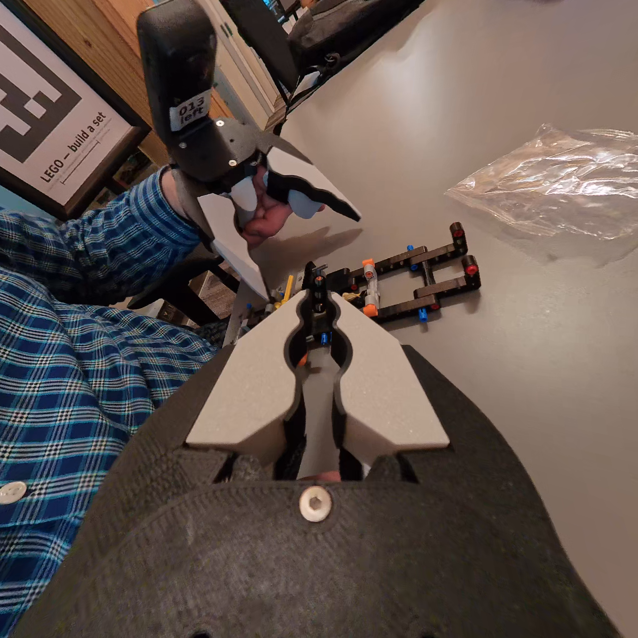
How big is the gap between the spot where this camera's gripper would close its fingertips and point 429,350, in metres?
0.08

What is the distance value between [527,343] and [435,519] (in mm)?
128

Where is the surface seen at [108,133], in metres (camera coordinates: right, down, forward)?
(-0.391, -0.345, 0.497)

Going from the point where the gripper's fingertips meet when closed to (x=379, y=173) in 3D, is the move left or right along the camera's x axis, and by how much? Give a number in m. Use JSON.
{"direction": "right", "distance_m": 0.068}

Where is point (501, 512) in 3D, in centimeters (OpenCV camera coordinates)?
(3.6, 3.8, 5.2)

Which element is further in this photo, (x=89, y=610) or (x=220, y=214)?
(x=220, y=214)

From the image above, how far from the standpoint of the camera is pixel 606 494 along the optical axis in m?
0.10

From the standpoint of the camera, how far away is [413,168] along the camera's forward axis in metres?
0.27

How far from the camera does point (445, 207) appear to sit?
0.22m

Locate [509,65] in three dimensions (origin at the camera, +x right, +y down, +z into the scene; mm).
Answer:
(198, -263, 278)

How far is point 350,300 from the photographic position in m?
0.20

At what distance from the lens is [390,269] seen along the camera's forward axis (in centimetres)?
21.0

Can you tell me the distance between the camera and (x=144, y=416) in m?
0.20

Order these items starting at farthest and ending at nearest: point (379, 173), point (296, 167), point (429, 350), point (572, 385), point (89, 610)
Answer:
point (379, 173) > point (296, 167) > point (429, 350) > point (572, 385) > point (89, 610)

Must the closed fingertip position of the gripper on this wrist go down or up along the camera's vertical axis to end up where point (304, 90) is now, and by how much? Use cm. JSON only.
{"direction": "up", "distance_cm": 58.0}

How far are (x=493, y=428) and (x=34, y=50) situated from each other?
0.74 meters

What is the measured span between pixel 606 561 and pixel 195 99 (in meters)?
0.33

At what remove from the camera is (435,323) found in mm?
171

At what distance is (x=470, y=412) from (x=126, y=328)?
0.31 meters

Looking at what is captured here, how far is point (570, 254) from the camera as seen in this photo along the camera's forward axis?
150 millimetres

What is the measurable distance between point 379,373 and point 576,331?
11.7 cm

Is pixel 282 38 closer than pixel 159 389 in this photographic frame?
No

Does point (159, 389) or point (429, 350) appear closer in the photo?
point (429, 350)

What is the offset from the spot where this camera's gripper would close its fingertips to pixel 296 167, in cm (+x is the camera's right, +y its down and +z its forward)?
(-2.1, -12.3, 9.2)

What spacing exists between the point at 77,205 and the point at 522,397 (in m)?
0.69

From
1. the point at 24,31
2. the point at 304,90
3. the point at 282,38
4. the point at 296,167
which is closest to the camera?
the point at 296,167

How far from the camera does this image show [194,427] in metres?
0.07
